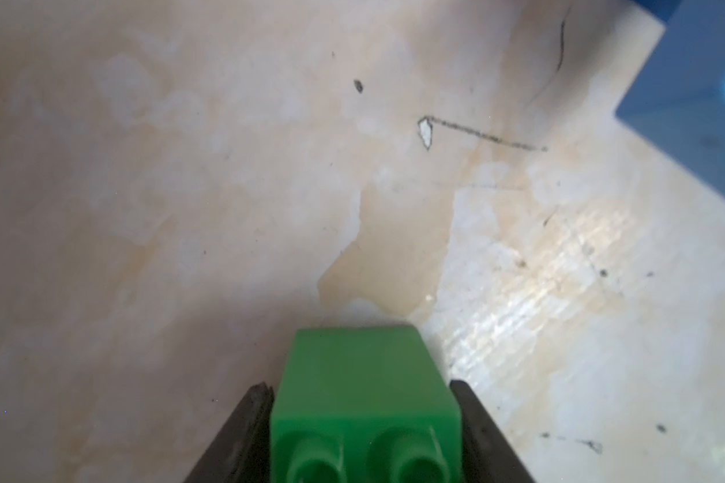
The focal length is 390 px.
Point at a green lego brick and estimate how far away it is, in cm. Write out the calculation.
Pixel: (365, 415)
Edges: (271, 439), (461, 437)
Span in pixels = √((461 − 271)² + (439 − 437)²) = 190 px
Physical span ≈ 3.2 cm
Distance = focal length × physical span ÷ span in pixels = 390 × 3.2 ÷ 190 = 6.6 cm
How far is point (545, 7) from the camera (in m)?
0.103
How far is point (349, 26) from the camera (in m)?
0.101
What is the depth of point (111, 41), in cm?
9.9
